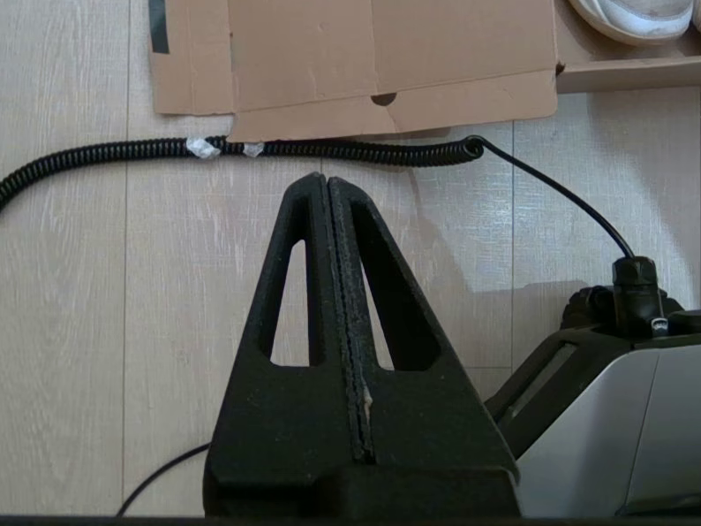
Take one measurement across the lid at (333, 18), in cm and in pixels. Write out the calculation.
Physical size ≈ 39.6 cm
Endpoints: (148, 18), (555, 18)
Apparent size = 555 - 148 = 407 px
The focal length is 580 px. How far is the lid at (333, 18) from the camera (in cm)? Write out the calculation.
Depth = focal length * physical size / apparent size = 580 * 39.6 / 407 = 56.4 cm
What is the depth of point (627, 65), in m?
0.523
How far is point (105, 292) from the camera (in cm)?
60.9
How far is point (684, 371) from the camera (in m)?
0.352
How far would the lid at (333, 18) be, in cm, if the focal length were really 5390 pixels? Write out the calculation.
Depth = focal length * physical size / apparent size = 5390 * 39.6 / 407 = 524.4 cm
